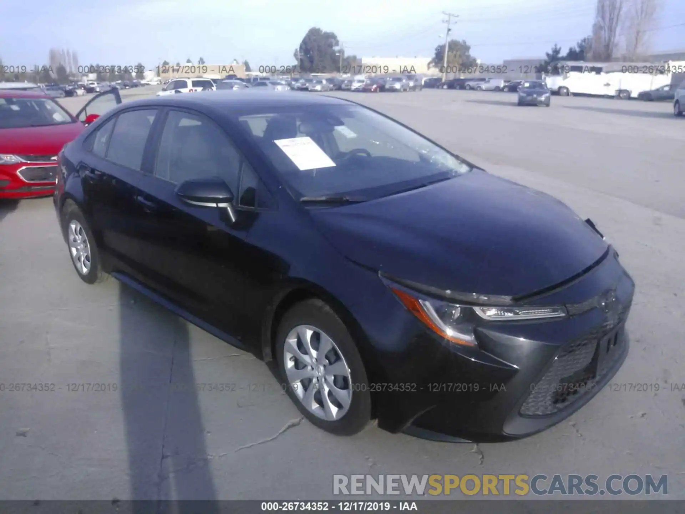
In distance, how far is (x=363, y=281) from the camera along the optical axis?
2.83 metres

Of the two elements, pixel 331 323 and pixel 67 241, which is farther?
pixel 67 241

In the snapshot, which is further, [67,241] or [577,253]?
[67,241]

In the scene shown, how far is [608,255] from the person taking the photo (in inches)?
129

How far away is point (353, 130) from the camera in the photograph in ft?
14.1

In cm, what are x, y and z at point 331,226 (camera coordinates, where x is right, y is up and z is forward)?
(-6, 16, 310)

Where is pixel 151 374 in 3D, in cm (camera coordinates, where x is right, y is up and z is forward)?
(-123, -76, 388)

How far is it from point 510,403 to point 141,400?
2.17 m

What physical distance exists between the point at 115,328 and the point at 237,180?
5.86 feet

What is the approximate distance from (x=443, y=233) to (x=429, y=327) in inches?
23.1

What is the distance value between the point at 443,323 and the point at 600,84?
2088 inches

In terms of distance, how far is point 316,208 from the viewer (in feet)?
10.7

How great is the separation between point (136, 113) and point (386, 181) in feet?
7.08

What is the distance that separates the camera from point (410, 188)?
12.1 ft

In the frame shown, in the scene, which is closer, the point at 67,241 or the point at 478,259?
the point at 478,259

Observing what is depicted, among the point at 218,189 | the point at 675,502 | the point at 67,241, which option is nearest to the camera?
the point at 675,502

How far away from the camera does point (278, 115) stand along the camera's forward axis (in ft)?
13.0

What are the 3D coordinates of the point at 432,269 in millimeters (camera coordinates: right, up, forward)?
(414, -57, 2766)

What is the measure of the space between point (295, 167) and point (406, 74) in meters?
80.5

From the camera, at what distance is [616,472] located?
2941 millimetres

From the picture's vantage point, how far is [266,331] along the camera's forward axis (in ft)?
11.2

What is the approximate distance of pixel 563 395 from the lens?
287 cm

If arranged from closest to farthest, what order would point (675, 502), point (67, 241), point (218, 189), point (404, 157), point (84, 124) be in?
point (675, 502), point (218, 189), point (404, 157), point (67, 241), point (84, 124)
